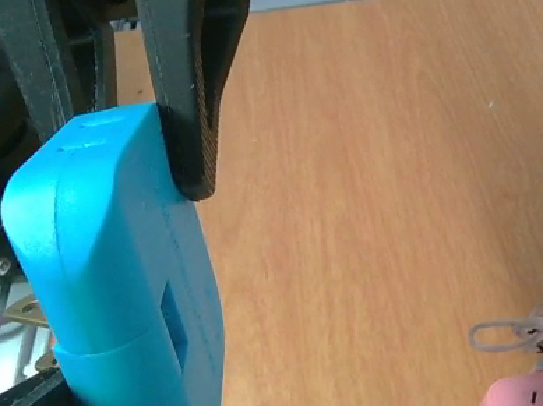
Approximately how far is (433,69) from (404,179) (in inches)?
5.91

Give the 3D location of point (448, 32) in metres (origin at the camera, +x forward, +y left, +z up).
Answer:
(0.581, -0.193, 0.186)

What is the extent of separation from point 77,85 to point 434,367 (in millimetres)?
326

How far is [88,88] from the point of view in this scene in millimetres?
144

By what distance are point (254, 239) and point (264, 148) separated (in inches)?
3.99

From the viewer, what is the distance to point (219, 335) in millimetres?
132

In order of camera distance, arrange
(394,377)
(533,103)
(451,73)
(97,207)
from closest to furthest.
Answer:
(97,207), (394,377), (533,103), (451,73)

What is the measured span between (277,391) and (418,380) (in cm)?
9.8

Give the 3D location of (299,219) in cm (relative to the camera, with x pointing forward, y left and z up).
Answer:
(46.5, -2.4, -1.4)

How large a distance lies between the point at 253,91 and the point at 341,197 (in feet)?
0.549

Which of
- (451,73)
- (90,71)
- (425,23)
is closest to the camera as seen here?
(90,71)

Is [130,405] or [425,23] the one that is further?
[425,23]

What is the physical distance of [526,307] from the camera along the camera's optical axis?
38.5cm

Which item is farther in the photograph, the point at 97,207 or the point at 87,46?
the point at 87,46

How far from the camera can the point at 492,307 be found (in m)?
0.390

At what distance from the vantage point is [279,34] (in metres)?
0.622

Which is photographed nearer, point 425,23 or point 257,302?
point 257,302

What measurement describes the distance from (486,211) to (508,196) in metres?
0.026

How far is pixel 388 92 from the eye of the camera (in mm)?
540

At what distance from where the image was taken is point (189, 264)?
115mm

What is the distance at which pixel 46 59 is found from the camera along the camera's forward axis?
0.114 m

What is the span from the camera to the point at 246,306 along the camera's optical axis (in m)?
0.425

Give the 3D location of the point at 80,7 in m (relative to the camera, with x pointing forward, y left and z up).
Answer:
(0.146, 0.049, 0.050)
